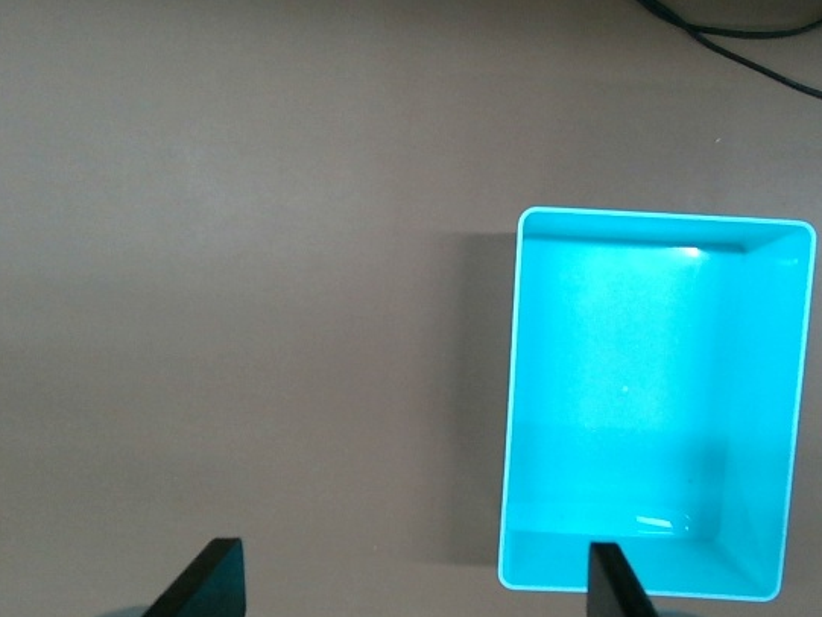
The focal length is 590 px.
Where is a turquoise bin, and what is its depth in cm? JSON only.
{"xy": [661, 324], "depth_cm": 57.6}
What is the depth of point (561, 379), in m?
0.582
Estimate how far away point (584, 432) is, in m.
0.586
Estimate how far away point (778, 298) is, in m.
0.507
